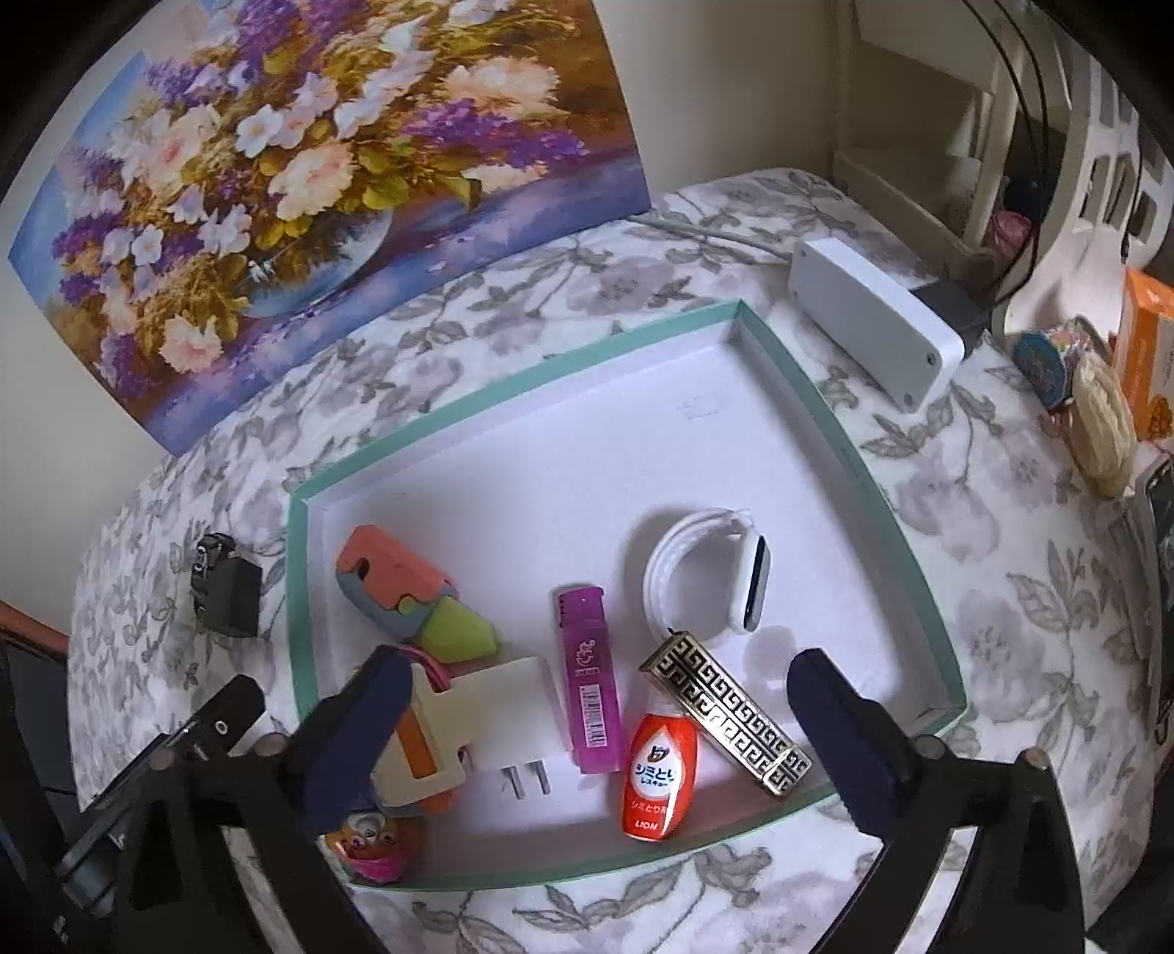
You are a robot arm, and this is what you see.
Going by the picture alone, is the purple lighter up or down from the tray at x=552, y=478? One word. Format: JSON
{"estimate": "down"}
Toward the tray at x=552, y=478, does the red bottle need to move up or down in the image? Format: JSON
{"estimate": "up"}
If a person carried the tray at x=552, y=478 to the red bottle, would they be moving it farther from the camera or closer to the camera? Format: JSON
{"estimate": "closer"}
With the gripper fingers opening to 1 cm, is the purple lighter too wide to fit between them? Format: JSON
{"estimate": true}
